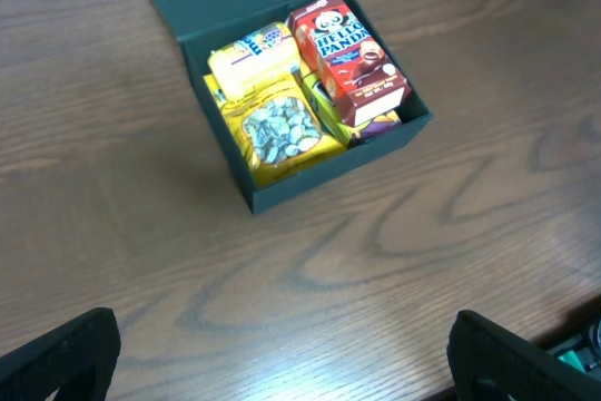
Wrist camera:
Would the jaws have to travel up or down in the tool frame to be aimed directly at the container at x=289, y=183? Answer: Shift down.
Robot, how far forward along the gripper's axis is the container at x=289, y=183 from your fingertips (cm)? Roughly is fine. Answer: 24 cm along the approach axis.
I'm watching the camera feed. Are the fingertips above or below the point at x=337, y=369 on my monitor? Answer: In the image, the fingertips are above the point at x=337, y=369.
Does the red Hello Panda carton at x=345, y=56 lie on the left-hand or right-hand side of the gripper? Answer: Right, I think.
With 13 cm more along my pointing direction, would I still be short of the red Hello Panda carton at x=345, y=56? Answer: Yes.
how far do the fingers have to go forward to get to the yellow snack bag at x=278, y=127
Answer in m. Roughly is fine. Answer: 0.32 m from the fingertips.
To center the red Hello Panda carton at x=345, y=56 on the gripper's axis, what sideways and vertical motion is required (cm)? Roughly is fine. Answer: Move 6 cm right and 4 cm up.
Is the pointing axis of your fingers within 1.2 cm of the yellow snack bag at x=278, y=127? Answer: No.
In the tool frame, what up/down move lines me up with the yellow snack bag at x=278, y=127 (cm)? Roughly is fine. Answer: It's 3 cm down.
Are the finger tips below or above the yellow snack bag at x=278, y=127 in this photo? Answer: The finger tips appear below the yellow snack bag at x=278, y=127 in the photo.
